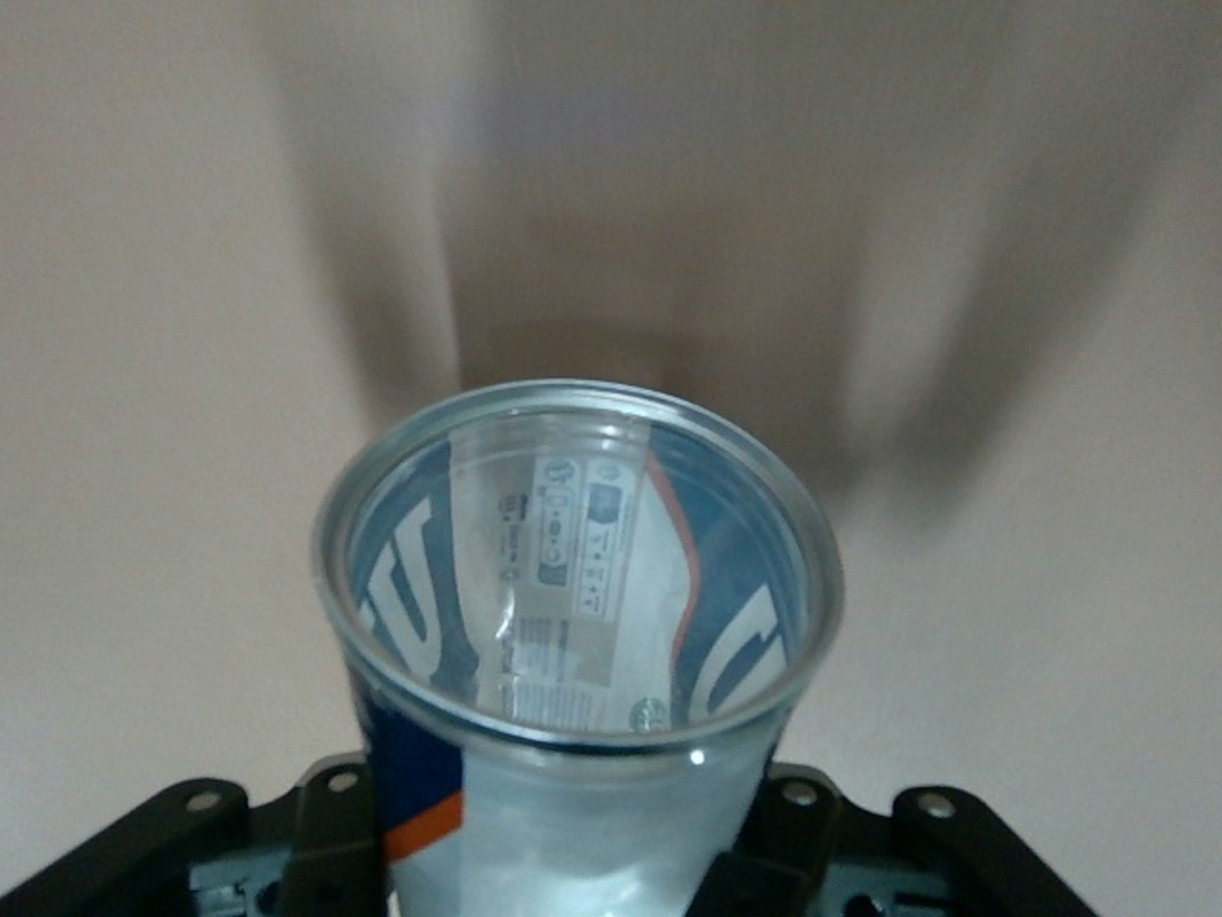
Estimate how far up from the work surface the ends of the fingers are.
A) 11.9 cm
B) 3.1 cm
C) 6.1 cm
B
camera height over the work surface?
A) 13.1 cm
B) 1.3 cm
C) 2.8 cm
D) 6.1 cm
A
